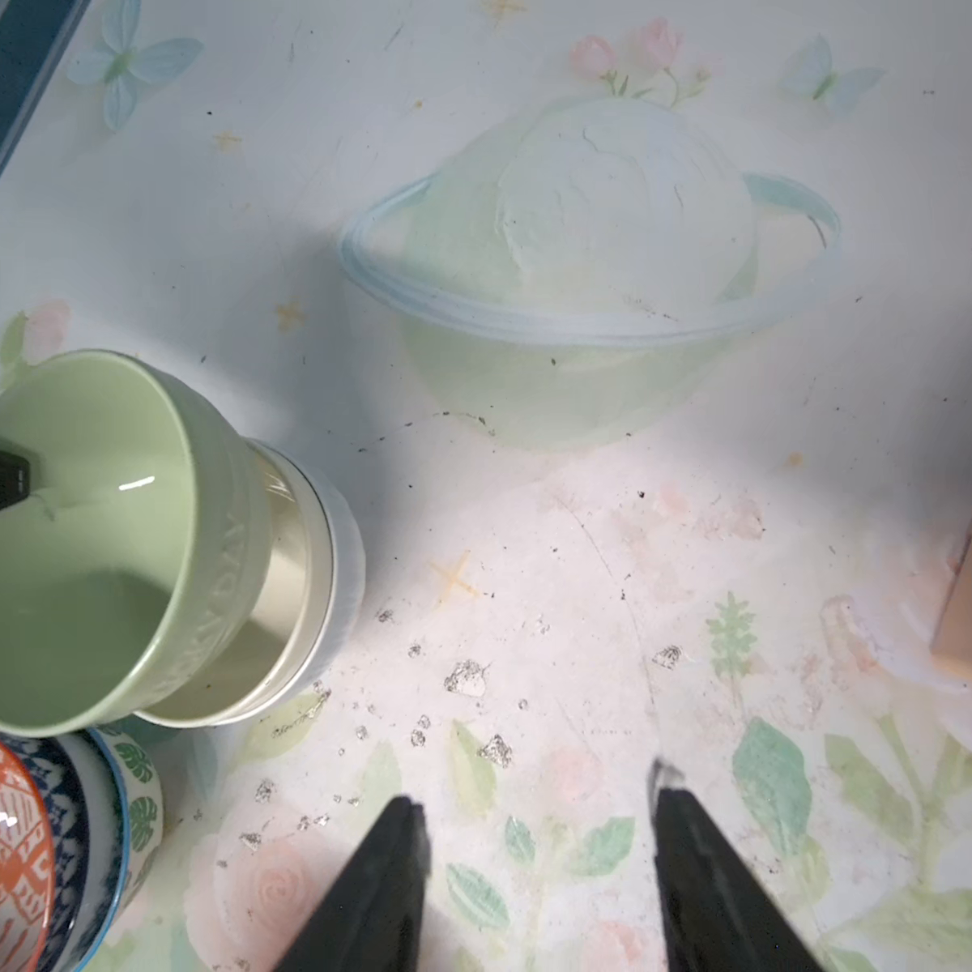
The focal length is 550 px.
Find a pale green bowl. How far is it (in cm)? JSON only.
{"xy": [99, 589], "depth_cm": 21.4}
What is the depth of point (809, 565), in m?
0.26
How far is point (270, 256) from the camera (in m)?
0.35
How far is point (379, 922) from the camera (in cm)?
6.9
